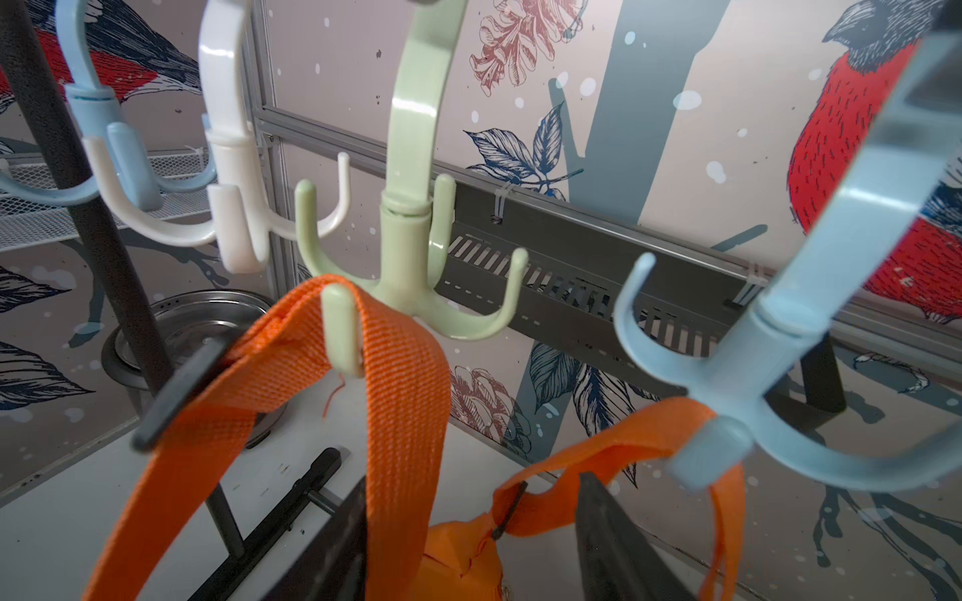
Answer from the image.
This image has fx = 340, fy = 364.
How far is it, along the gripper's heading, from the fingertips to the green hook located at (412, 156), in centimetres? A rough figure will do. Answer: 4 cm in the pointing direction.
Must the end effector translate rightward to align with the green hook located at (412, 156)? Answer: no
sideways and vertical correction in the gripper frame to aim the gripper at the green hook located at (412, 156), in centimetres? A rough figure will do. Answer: It's 2 cm to the left and 8 cm up.
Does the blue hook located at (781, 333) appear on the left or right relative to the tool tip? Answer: Easy: right.
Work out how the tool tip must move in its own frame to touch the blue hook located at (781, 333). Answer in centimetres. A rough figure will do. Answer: Measured from the fingertips in the gripper's own frame, the blue hook located at (781, 333) lies 7 cm to the right, 4 cm up and 1 cm forward.
